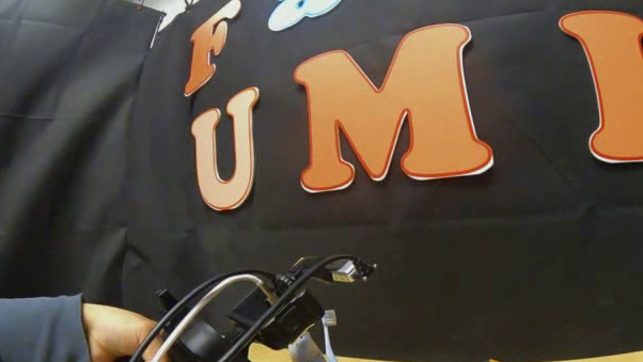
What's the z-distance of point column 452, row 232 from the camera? About 490 millimetres.
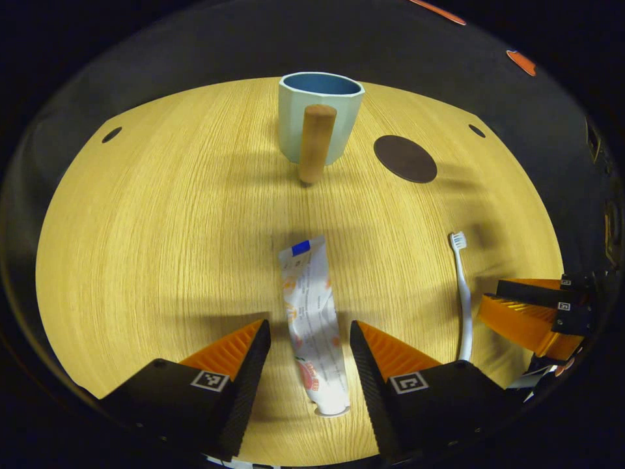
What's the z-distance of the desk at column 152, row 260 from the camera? About 168 millimetres.
